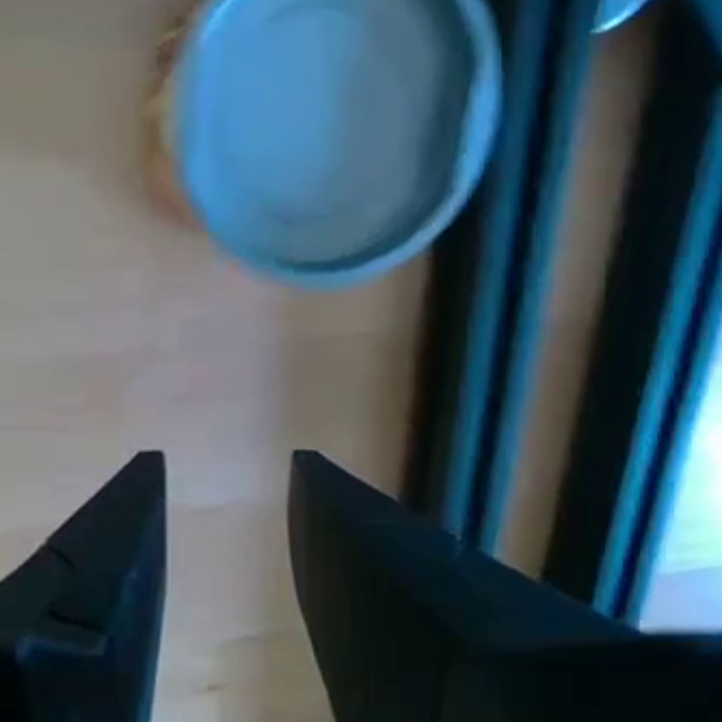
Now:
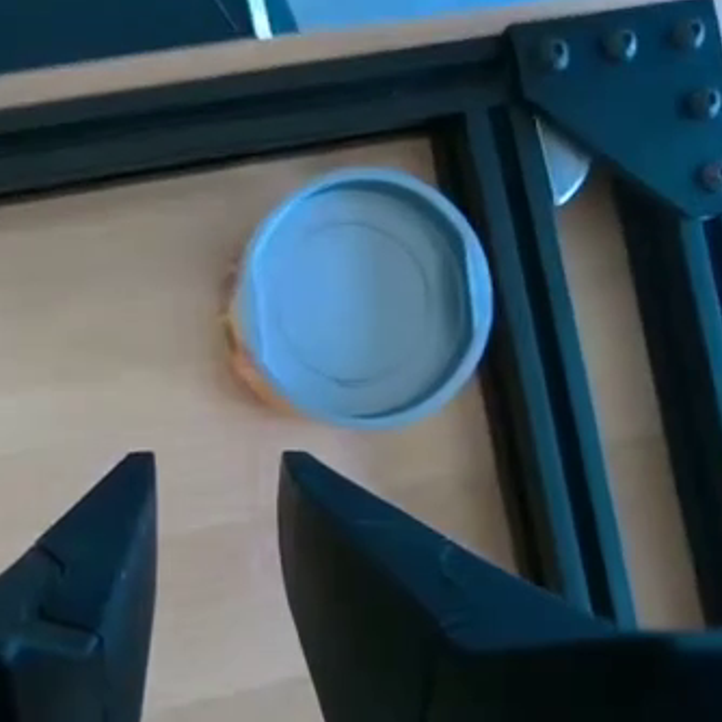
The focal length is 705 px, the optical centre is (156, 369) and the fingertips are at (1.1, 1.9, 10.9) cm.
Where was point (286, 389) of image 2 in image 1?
[214, 221]
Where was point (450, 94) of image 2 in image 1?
out of view
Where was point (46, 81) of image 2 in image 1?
out of view
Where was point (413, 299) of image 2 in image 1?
[393, 118]
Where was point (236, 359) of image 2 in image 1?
[158, 165]
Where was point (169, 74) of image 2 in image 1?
out of view
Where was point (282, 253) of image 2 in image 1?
[242, 31]
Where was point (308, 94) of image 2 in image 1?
out of view
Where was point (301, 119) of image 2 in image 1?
out of view
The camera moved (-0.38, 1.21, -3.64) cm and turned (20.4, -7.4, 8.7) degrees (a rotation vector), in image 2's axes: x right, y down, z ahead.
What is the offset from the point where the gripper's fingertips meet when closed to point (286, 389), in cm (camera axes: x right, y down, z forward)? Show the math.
Match in image 1: (214, 221)
Lens distortion: small
Without the rotation = (214, 221) rotated by (-20.4, 7.4, -8.7) degrees = (302, 460)
Shift in y = 460 - 389 = 71 px
Pixels from centre = 460 - 369 = 91 px
Depth = (focal length * move down - pixels from centre * move ahead) / shift = (705 * 1.21 - 91 * (-3.64)) / 71 = (853.05 - (-331.24)) / 71 = 1184.29 / 71 = 16.7 cm
Right of the camera = (x - centre x) * depth / focal length = (286 - 156) * 16.7 / 705 = 3.1 cm
Down from the camera = (y - centre y) * depth / focal length = (389 - 369) * 16.7 / 705 = 0.5 cm
Offset = (right, down, depth) - fingertips = (3.1, 0.5, 16.7) - (1.1, 1.9, 10.9) = (2.0, -1.4, 5.8) cm
Would the fingertips close on that exact spot? no
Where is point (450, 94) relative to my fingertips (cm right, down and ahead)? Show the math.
Match in image 1: out of view, so can't triangulate
Depth ~ 19.2 cm
Right of the camera = (x - centre x) * depth / focal length = (450 - 156) * 19.2 / 705 = 8.0 cm
Down from the camera = (y - centre y) * depth / focal length = (94 - 369) * 19.2 / 705 = -7.5 cm
Offset = (right, down, depth) - fingertips = (8.0, -7.5, 19.2) - (1.1, 1.9, 10.9) = (6.9, -9.4, 8.3) cm
Would the fingertips close on that exact spot? no
